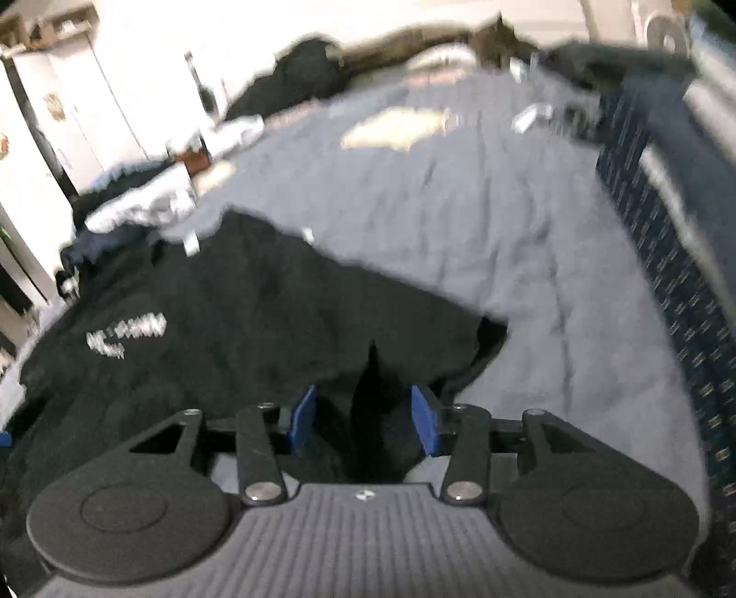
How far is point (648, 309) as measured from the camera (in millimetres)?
155

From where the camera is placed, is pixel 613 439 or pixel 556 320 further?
pixel 556 320

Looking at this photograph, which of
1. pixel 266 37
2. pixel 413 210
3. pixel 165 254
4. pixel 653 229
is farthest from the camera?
pixel 266 37

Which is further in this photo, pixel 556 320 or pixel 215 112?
pixel 215 112

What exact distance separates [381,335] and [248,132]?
0.93 meters

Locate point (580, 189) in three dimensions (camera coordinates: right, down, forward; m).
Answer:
(0.199, -0.111, 0.256)

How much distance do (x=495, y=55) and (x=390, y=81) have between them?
38.9 centimetres

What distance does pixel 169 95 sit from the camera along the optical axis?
1615 mm

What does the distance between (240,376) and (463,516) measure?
0.20 m

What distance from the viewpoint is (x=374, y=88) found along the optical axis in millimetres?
938

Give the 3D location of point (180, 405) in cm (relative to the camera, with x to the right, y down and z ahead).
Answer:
(-13.3, 7.0, 21.6)

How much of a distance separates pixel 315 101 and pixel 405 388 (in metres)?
1.21

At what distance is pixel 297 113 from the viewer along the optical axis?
3.268 ft

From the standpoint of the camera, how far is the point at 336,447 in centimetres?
14.2

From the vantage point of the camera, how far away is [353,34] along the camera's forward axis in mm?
1159

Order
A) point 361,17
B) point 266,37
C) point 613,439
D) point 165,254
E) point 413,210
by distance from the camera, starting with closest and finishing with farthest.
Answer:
point 613,439 → point 413,210 → point 165,254 → point 361,17 → point 266,37

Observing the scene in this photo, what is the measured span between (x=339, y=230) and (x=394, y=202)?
0.07 metres

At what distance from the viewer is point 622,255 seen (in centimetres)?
18.9

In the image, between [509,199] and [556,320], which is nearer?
[556,320]

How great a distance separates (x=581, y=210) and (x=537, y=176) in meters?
0.08

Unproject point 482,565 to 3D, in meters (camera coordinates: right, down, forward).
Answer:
(0.016, 0.035, 0.035)

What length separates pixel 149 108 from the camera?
1.69 meters

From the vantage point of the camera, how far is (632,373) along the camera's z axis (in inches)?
5.42
